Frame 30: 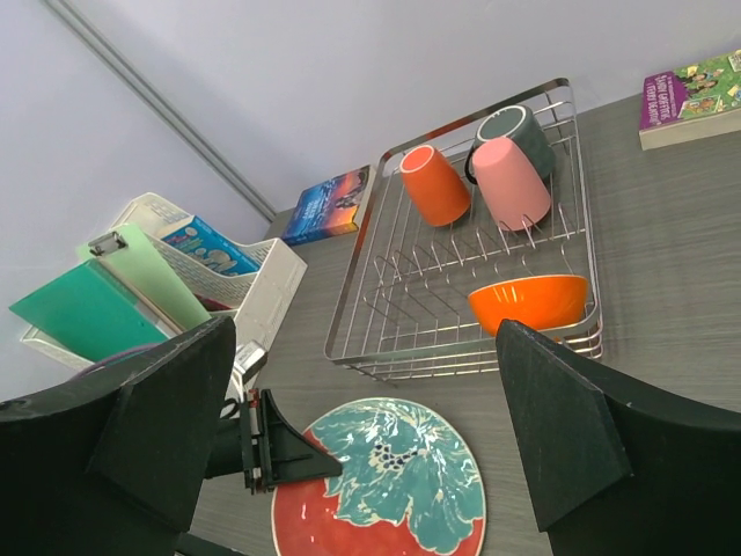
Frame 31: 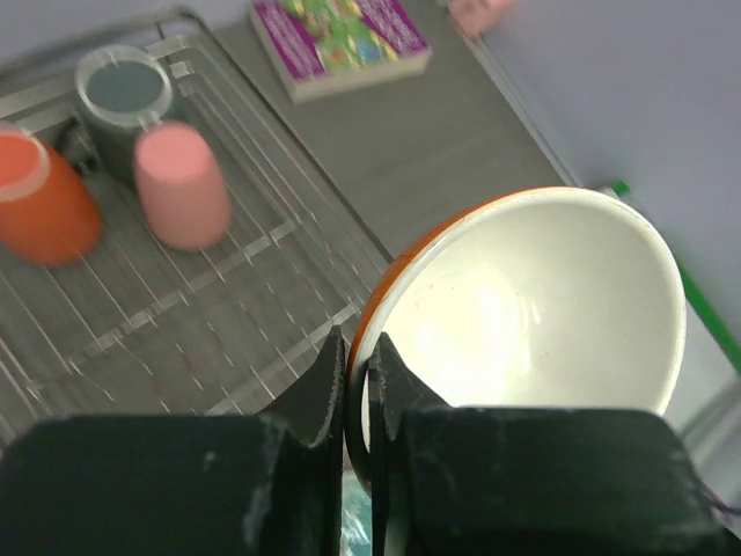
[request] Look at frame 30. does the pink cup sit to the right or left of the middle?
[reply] Right.
